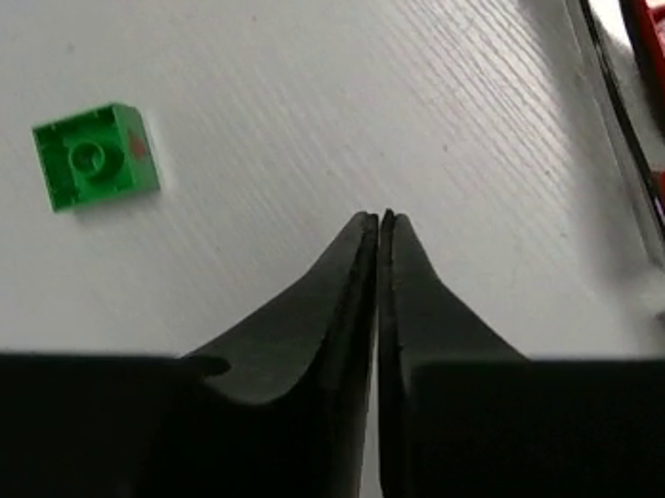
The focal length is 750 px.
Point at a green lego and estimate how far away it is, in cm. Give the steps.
Position in the image: (94, 155)
Edges: (42, 170), (147, 142)
Apparent size = sqrt((147 - 42)^2 + (170 - 142)^2) = 109 px
True size: about 3.7 cm
Depth = focal length * true size / apparent size = 750 * 3.7 / 109 = 25.5 cm
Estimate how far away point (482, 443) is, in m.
0.032
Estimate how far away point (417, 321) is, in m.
0.091
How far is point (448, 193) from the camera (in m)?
0.275
